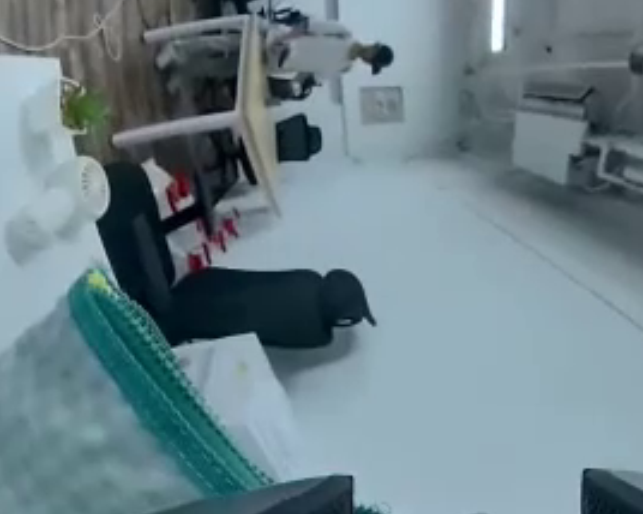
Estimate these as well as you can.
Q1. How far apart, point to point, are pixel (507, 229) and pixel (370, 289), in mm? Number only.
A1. 1095

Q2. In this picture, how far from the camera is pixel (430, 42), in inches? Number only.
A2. 171.4

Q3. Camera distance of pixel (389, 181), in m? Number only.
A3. 3.686

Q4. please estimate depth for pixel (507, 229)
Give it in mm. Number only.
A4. 2135

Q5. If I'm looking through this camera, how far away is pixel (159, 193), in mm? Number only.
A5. 1558

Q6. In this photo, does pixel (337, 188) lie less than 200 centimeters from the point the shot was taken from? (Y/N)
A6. N

